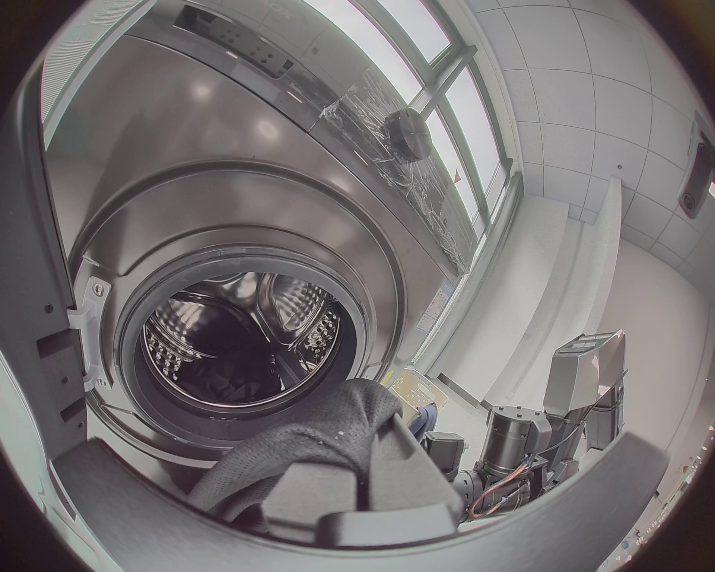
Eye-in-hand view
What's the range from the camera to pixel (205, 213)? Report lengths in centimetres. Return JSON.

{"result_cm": 11.9}

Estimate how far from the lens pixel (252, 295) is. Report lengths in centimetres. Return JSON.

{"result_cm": 43.4}

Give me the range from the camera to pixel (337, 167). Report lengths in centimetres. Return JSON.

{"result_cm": 15.4}

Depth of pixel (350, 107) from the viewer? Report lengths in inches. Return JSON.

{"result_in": 5.0}

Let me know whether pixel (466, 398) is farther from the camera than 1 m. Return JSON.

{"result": true}

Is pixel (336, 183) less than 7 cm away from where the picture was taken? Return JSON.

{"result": false}

